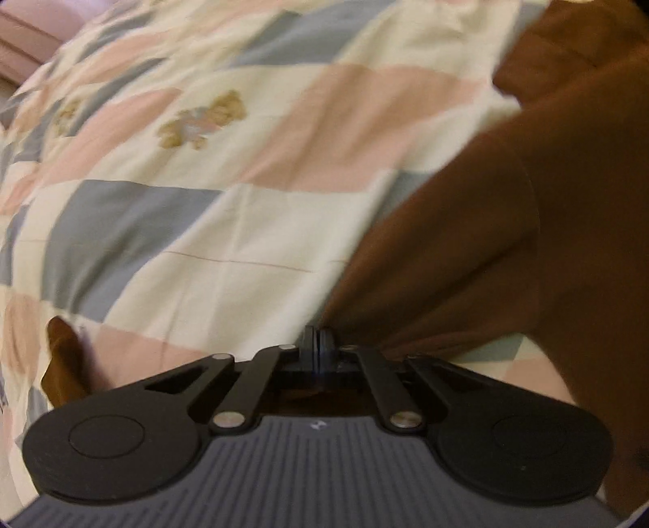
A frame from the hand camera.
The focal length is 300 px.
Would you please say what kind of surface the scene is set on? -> A bed with a patterned cover
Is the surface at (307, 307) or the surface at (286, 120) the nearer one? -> Pretty sure it's the surface at (307, 307).
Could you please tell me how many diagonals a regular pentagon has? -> A regular pentagon has five diagonals.
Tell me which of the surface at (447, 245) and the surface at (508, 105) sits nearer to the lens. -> Looks like the surface at (447, 245).
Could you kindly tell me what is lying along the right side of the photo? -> A brown piece of clothing or cloth
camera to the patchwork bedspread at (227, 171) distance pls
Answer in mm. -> The camera is 214 mm from the patchwork bedspread at (227, 171).
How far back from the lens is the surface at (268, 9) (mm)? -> Roughly 260 mm from the viewpoint.
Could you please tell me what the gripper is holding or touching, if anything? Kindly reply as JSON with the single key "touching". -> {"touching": "brown fabric"}
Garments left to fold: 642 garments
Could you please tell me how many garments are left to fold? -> 642 garments
